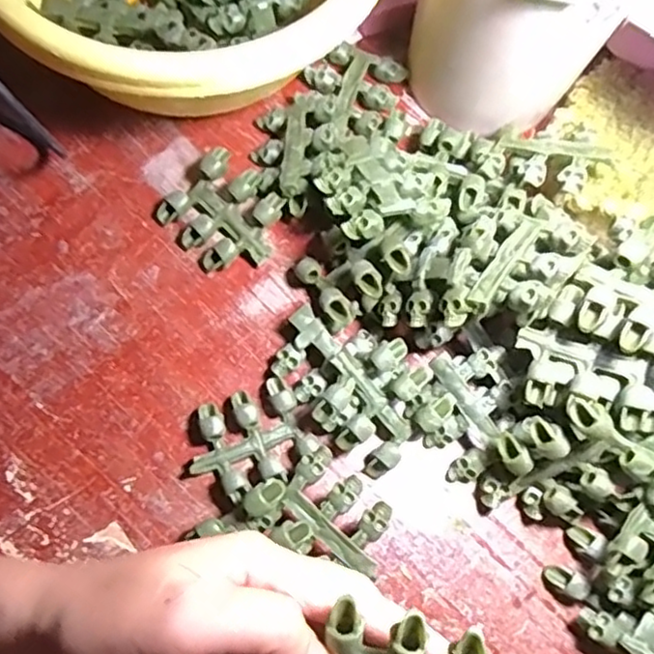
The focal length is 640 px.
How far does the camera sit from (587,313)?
0.30 meters

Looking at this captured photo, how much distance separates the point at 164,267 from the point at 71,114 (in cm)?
11.9

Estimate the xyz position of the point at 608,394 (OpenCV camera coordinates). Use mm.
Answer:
(128, 32, 303)

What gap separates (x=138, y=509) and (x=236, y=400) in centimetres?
7.4

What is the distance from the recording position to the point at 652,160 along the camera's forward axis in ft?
1.20

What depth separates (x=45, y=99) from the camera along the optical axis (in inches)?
15.38

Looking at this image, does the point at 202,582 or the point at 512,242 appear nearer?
the point at 202,582

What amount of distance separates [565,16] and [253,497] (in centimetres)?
26.5

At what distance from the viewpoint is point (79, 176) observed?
1.219 ft

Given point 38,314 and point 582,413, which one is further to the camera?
point 38,314

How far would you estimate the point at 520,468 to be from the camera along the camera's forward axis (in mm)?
310

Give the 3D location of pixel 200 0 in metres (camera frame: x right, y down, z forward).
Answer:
(-0.073, -0.185, 0.380)

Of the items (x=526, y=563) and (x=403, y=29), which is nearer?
(x=526, y=563)

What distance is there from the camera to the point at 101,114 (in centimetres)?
38.9

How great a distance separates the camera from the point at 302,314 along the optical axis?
13.34 inches

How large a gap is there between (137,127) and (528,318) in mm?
250

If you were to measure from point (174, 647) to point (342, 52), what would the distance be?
34.7cm

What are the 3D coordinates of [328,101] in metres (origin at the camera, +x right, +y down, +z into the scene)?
(0.000, -0.125, 0.373)

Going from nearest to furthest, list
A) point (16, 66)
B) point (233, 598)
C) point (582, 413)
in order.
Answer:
point (233, 598)
point (582, 413)
point (16, 66)

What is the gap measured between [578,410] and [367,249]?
129mm

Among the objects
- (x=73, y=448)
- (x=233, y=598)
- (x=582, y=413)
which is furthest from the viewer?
(x=73, y=448)

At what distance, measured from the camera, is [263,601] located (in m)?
0.20

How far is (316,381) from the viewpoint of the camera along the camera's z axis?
0.33 meters
